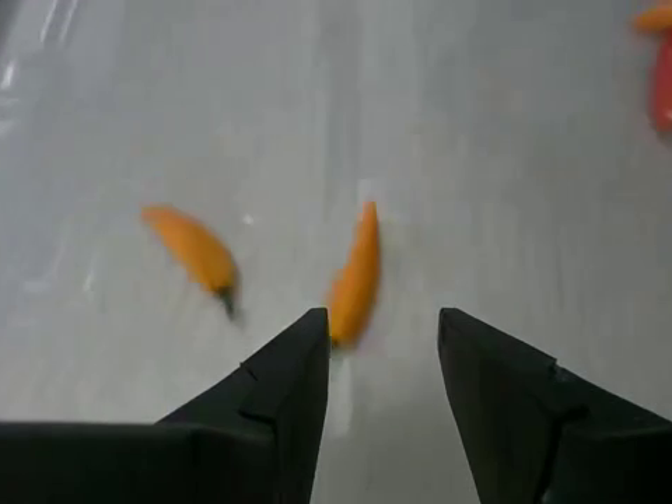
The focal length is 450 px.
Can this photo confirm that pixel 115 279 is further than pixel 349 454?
Yes

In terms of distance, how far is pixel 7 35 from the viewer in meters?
0.25

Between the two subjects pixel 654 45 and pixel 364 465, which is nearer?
pixel 364 465

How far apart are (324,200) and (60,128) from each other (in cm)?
13.6

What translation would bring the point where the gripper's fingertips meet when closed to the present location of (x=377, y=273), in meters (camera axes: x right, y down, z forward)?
(0.003, -0.012, 0.061)

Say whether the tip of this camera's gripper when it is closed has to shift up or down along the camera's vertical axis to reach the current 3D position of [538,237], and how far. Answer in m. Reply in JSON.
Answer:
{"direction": "up", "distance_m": 0.026}

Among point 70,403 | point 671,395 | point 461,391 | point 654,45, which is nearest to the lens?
point 461,391

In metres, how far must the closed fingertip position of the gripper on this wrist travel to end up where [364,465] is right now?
0.06

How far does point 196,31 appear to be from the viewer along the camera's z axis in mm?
229

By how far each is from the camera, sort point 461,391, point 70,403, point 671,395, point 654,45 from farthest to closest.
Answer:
point 654,45 → point 70,403 → point 671,395 → point 461,391

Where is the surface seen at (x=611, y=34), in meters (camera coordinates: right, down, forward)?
(0.121, -0.096, 0.196)

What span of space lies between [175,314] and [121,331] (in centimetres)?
2.2

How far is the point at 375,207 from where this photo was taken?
0.18 meters

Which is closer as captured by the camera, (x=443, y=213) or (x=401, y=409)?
(x=401, y=409)

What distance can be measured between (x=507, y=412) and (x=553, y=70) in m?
0.17

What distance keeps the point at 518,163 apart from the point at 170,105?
158mm

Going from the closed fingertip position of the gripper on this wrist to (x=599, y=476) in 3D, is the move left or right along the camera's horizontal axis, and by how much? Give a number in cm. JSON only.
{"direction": "right", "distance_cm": 1.8}

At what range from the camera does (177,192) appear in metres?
0.20

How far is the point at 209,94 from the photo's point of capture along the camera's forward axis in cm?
21.3

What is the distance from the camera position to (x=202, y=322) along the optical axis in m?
0.17

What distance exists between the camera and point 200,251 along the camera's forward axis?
180 mm

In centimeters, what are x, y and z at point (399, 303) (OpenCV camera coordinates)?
(2.3, 1.9, 16.5)

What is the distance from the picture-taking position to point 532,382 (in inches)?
2.67

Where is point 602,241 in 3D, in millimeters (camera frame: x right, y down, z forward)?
(98, -4, 163)

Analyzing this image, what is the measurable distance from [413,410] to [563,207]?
0.09 metres

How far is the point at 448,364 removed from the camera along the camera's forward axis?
0.10 m

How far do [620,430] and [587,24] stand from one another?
206 millimetres
